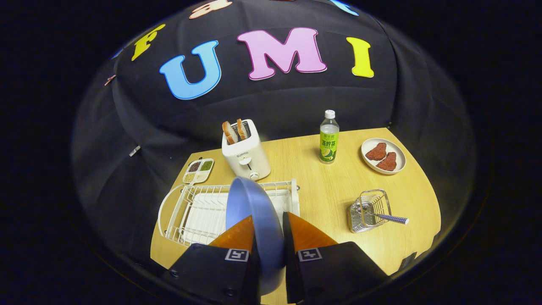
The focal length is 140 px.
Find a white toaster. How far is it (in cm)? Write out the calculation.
Pixel: (243, 153)
Edges: (225, 159), (261, 145)
Apparent span = √((261 − 225)² + (159 − 145)²) = 39 px
Actual span ≈ 11.5 cm
Depth = focal length × actual span ÷ apparent span = 140 × 11.5 ÷ 39 = 41.3 cm
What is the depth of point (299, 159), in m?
0.54
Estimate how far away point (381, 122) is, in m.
0.71
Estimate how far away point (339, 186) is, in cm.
40.3
